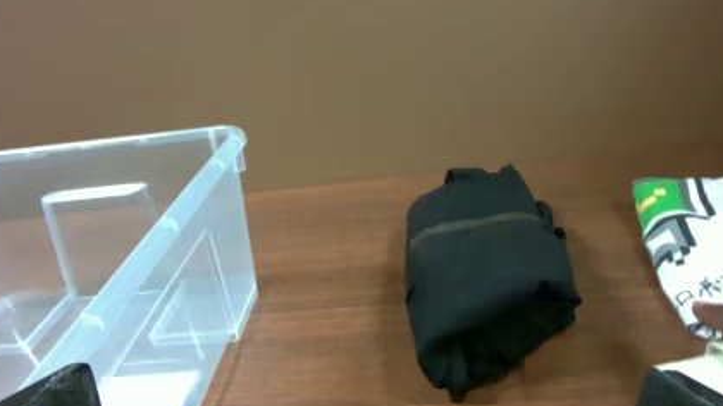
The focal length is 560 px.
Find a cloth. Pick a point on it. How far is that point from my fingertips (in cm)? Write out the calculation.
Where the fingertips would meet: at (381, 393), depth ≈ 9.5 cm
Cloth: at (493, 295), depth ≈ 31.7 cm
Ahead = object depth − fingertip depth = 31.7 − 9.5 = 22.2 cm
Right of the fingertips ≈ 6.3 cm
Down from the fingertips ≈ 2.5 cm
Straight-line distance = √(ahead² + right² + down²) = √(22.2² + 6.3² + 2.5²) = 23.2 cm
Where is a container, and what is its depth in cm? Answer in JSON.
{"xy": [61, 253], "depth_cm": 46.6}
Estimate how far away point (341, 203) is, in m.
0.59
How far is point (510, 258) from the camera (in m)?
0.34
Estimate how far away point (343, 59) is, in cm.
57.7
